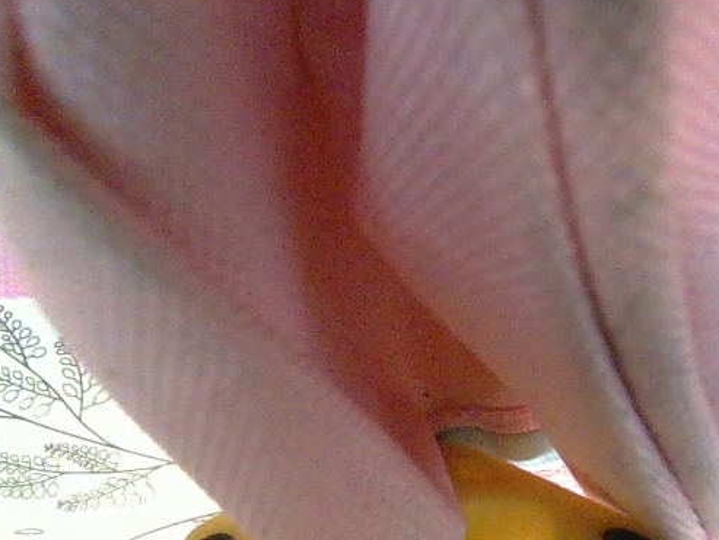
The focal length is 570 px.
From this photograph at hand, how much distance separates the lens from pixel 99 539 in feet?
0.436

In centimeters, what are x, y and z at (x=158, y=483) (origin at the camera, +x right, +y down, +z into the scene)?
(-4.6, 4.9, 13.6)

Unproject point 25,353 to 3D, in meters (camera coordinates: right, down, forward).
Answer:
(-0.068, 0.017, 0.122)

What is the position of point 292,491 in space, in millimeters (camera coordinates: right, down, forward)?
(-9, 29, 76)

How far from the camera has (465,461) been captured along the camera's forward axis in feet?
0.269

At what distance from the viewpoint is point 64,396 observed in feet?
0.413

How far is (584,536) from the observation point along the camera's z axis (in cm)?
6.1

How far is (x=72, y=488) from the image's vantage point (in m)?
0.129

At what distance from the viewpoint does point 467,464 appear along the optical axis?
8.1 cm

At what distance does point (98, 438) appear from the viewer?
129 millimetres

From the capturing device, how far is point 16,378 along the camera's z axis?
0.401 ft

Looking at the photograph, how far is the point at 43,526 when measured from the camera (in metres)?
0.129

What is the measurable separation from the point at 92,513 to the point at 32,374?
0.034 metres
